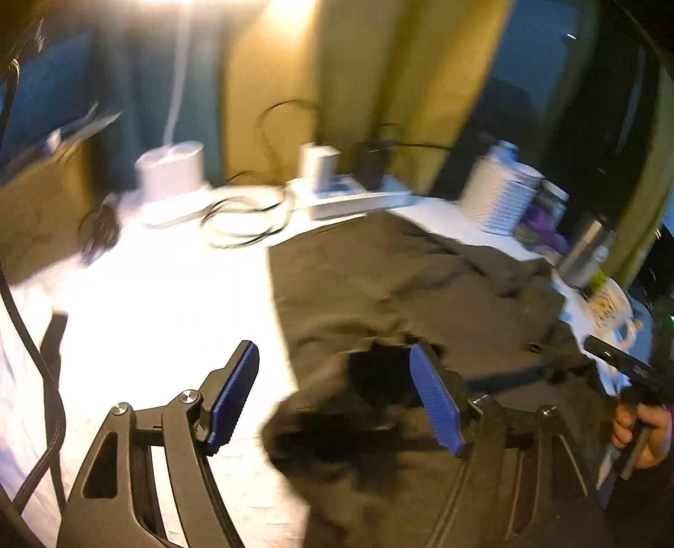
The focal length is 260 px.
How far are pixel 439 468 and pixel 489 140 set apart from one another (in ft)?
1.604

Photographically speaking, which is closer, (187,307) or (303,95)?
(187,307)

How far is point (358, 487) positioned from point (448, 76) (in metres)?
0.465

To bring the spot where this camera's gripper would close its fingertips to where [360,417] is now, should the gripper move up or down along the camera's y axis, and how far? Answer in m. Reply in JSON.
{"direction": "down", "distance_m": 0.056}

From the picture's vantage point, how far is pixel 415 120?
331 mm

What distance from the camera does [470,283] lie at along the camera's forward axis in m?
0.299

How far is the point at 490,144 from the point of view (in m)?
0.355

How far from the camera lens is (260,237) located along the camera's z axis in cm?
28.2

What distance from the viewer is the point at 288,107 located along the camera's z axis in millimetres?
263

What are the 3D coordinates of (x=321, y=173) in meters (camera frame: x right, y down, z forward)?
(-0.018, -0.135, 0.309)

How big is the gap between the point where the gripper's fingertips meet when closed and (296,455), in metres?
0.082

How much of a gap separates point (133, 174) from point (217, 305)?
258 millimetres

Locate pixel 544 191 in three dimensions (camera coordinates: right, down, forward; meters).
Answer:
(0.457, -0.190, 0.394)

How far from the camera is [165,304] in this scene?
196mm

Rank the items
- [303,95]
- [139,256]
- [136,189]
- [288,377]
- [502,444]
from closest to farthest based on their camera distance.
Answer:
[502,444]
[288,377]
[139,256]
[303,95]
[136,189]

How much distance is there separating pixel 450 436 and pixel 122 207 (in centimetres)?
41.2

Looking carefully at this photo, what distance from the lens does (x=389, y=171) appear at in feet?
1.325

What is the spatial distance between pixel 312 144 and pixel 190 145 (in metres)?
0.165

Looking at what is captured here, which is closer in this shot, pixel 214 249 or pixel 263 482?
pixel 263 482

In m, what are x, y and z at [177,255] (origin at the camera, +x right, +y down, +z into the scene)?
(-0.168, -0.025, 0.236)

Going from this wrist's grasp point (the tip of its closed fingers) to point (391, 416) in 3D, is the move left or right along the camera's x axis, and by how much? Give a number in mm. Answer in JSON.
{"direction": "right", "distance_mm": 40}

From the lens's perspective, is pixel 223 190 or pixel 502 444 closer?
pixel 502 444

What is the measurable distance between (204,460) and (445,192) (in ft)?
1.687

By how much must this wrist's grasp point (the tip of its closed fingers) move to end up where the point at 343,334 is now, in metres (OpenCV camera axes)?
(0.007, 0.011, 0.078)

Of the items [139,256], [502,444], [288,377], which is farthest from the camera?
[139,256]

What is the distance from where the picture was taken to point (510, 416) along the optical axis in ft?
0.198

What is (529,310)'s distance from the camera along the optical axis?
284 millimetres
